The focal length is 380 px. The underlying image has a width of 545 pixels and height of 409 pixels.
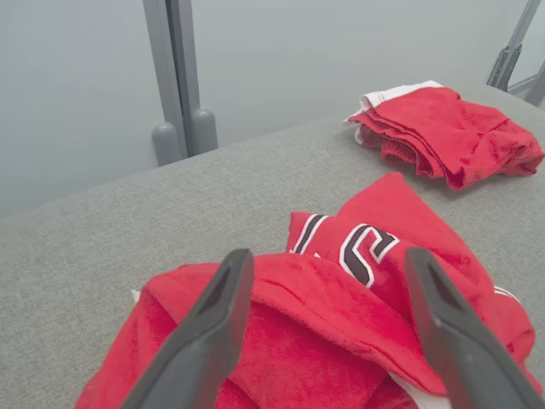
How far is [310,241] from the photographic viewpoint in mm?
194

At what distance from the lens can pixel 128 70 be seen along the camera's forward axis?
1.876ft

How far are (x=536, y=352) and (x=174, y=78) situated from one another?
58.4 cm

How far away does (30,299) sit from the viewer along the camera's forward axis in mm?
260

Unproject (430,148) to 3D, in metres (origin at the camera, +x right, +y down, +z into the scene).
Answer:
(0.139, -0.050, 0.328)

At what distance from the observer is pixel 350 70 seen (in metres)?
0.80

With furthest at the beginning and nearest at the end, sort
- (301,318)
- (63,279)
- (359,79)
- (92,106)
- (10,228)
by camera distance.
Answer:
(359,79) > (92,106) > (10,228) > (63,279) > (301,318)

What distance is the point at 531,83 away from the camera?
3.519 ft

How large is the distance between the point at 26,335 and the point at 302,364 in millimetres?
173

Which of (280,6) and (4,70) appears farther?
(280,6)

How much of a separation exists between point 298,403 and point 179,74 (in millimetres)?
568

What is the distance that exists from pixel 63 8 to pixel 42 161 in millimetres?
202

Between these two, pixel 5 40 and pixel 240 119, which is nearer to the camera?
pixel 5 40

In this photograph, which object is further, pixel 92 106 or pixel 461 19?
pixel 461 19

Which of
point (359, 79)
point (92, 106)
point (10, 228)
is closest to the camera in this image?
point (10, 228)

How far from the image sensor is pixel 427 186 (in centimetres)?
34.6

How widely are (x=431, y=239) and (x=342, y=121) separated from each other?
0.837 feet

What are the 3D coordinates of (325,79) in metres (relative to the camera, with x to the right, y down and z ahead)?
(0.106, -0.250, 0.780)

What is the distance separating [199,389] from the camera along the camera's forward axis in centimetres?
6.8

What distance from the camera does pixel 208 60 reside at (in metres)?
0.64

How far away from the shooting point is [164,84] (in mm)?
614

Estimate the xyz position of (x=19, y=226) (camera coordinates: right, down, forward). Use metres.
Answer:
(-0.191, 0.018, 0.321)

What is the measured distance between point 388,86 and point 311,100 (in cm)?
22.6
